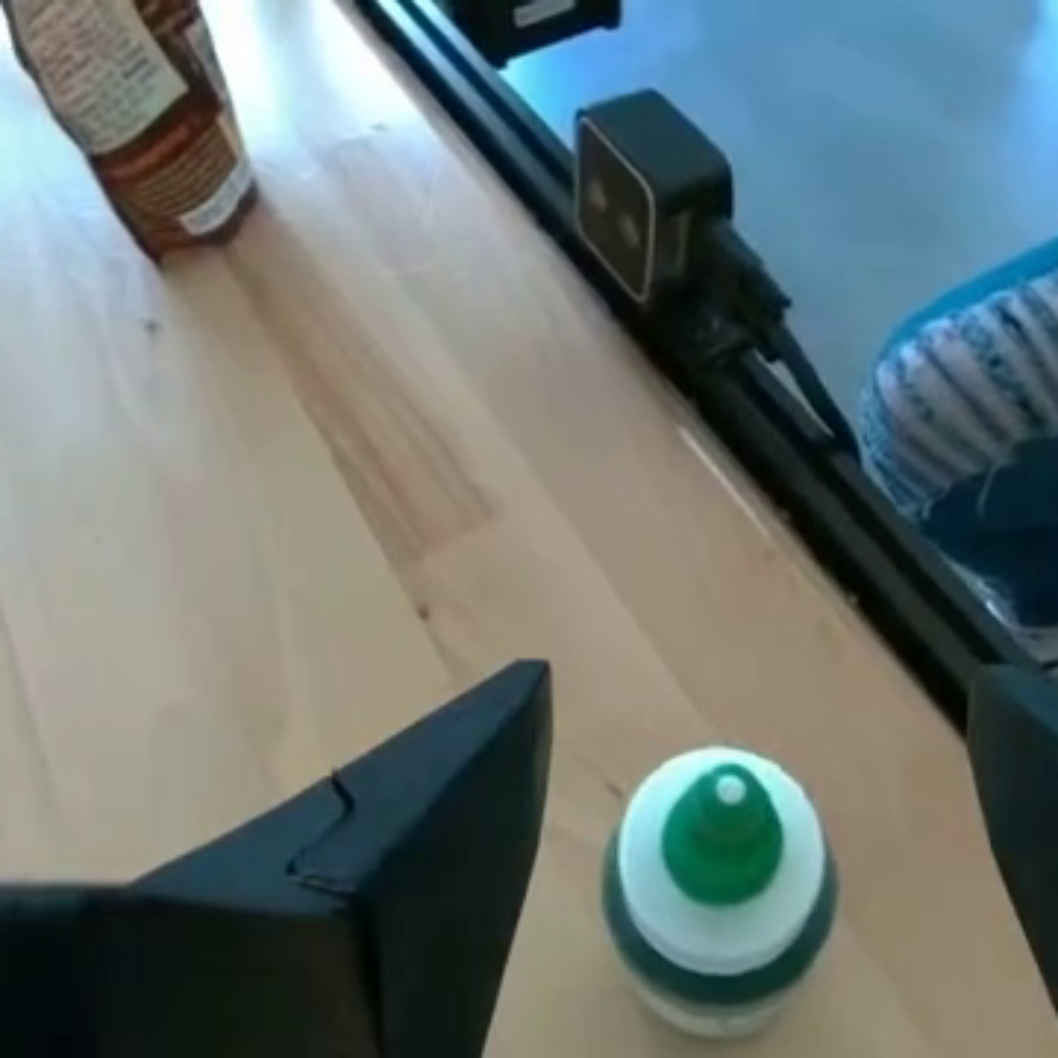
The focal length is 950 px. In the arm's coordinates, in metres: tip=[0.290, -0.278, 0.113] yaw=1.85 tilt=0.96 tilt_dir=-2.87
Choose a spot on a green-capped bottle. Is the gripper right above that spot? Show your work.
Green-capped bottle: at (715, 865)
Spot straight below the gripper: (749, 754)
Offset right in the image ≈ -0.005 m
Offset up in the image ≈ -0.013 m
Image right, in the arm's axes = (cos(yaw), sin(yaw)) = (cos(1.85), sin(1.85)) = (-0.276, 0.961)
Image up, in the arm's axes = (-sin(yaw), cos(yaw)) = (-0.961, -0.276)
Move = offset right × image right + offset up × image up = -0.005 × (-0.276, 0.961) + (-0.013) × (-0.961, -0.276) = (0.014, -0.001) m
Goal = tip + move = (0.290, -0.278) + (0.014, -0.001) = (0.304, -0.279) m
Length of the move = √(0.014² + (-0.001)²) = 0.014 m
Lined up (within 0.02 m)? 0.014 < 0.02, so yes
